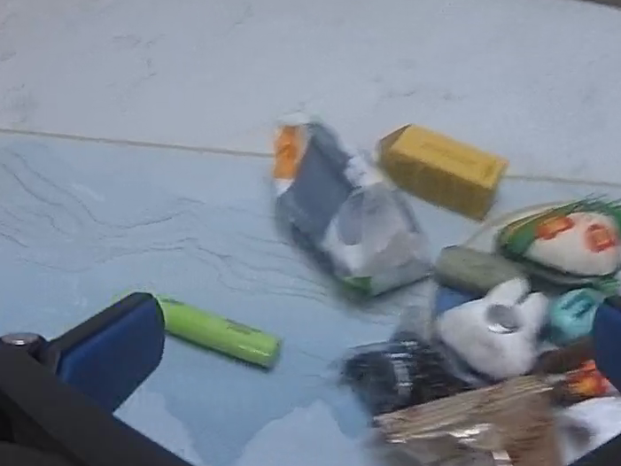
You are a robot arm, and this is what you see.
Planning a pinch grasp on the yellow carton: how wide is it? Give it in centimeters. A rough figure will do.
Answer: 4 cm
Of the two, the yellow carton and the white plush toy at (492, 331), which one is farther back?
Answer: the yellow carton
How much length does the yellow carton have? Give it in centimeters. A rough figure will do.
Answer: 8 cm
